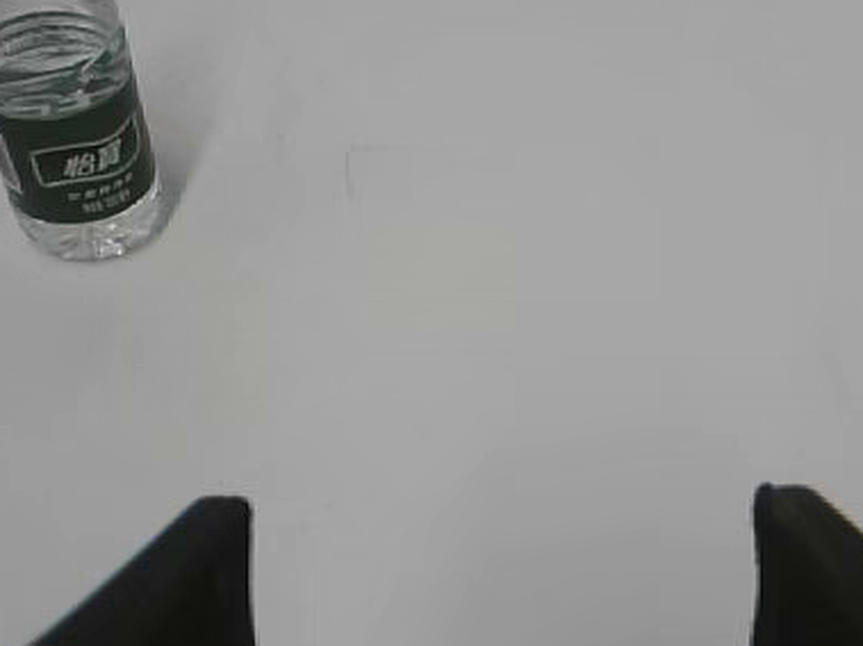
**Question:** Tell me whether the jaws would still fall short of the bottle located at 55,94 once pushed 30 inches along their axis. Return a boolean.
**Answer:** false

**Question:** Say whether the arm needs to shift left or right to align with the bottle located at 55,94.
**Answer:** left

